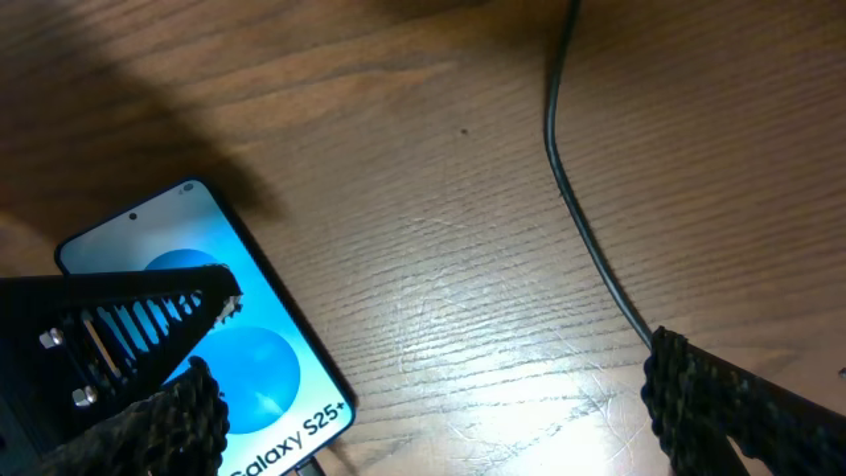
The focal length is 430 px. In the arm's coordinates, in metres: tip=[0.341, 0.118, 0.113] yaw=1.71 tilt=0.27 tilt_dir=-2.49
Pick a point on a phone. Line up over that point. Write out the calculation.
Phone: at (177, 232)
Going straight down, the gripper lands at: (453, 260)
Offset right in the picture ≈ -0.139 m
Offset up in the picture ≈ 0.012 m
Picture right, in the arm's axes = (cos(yaw), sin(yaw)) = (cos(1.71), sin(1.71)) = (-0.139, 0.990)
Picture up, in the arm's axes = (-sin(yaw), cos(yaw)) = (-0.990, -0.139)
Move = offset right × picture right + offset up × picture up = -0.139 × (-0.139, 0.990) + 0.012 × (-0.990, -0.139) = (0.007, -0.139) m
New position = tip + move = (0.341, 0.118) + (0.007, -0.139) = (0.348, -0.021) m
Distance to move = √(0.007² + (-0.139)²) = 0.139 m
Lined up to begin with (within 0.02 m)? 0.139 ≥ 0.02, so no
